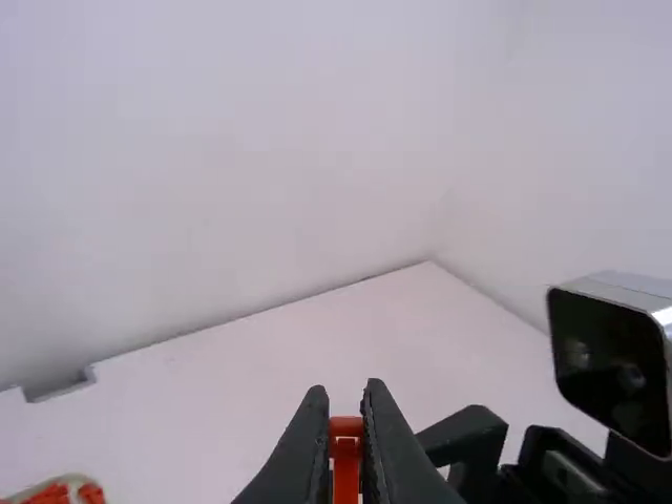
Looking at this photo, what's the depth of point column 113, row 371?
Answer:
491 mm.
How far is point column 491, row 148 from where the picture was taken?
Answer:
893 mm.
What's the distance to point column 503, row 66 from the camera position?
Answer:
846 mm.
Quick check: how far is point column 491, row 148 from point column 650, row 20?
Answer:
326 mm.
